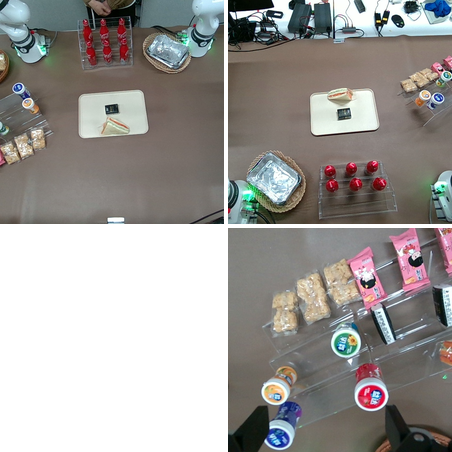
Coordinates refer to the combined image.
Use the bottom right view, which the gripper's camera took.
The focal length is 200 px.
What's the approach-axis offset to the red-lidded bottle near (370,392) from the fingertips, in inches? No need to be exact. 6 in along the approach axis.
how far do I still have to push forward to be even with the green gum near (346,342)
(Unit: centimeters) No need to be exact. That'd be 22 cm.
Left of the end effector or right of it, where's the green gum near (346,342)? Right, as far as I can tell.
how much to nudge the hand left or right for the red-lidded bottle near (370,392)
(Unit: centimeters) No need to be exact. Looks like 6 cm to the right.
